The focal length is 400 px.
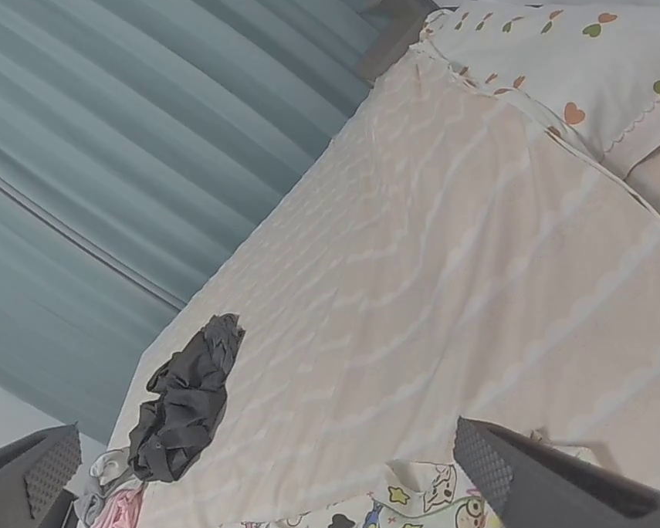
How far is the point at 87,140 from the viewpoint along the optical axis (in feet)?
4.805

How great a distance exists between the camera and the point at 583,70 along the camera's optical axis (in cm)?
36.6

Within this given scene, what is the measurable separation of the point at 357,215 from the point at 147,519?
840 mm

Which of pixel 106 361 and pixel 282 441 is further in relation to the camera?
pixel 106 361

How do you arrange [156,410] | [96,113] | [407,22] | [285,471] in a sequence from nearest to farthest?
[285,471] → [156,410] → [407,22] → [96,113]

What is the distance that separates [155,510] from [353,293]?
66.7 centimetres

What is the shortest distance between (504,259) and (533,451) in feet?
1.173

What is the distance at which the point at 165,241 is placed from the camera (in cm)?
175.9

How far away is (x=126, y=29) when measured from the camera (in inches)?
49.98

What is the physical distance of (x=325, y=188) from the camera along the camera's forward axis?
111.7cm

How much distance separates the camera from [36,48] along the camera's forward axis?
1231 millimetres

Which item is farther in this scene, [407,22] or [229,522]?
[407,22]

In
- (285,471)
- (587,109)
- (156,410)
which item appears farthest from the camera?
(156,410)

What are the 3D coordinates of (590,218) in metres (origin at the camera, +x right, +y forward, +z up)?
(0.236, 0.333, 0.037)

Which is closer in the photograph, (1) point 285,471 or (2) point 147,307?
(1) point 285,471

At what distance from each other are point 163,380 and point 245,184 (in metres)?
0.938

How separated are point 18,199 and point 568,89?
211.7cm

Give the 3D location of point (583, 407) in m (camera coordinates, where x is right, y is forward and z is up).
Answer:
(0.209, 0.298, -0.117)

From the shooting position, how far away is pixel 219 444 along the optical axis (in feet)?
2.455

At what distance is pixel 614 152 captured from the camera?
1.179 ft

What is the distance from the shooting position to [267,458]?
0.600 meters

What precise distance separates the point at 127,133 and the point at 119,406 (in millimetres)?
1793

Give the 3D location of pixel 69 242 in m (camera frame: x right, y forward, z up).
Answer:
(-1.276, 1.699, 0.089)
